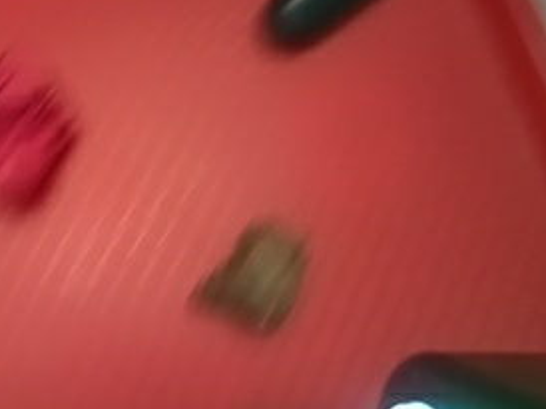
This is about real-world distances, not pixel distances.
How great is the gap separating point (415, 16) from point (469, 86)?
0.117 ft

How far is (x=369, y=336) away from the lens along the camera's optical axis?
258mm

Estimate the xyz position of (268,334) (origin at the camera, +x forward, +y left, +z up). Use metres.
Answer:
(0.250, 0.001, -0.048)

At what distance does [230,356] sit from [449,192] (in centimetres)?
10.6

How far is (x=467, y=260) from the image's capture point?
0.888 ft

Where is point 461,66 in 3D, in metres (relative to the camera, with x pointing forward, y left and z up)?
(0.285, -0.075, 0.055)

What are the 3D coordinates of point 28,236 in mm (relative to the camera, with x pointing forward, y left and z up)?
(236, 90, -13)

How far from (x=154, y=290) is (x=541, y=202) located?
0.505ft

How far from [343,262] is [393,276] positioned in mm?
19

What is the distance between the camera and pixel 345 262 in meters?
0.26

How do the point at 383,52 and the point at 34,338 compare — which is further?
the point at 383,52

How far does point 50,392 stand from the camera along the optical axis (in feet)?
0.75

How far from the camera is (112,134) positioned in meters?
0.25

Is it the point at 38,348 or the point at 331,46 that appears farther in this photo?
the point at 331,46

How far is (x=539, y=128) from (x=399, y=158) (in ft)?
0.19

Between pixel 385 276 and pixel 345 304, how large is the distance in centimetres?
1.9

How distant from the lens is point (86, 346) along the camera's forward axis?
23.4cm

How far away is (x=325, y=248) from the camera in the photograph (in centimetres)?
26.0

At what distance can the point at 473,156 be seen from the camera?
0.914ft

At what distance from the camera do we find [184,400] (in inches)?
9.41
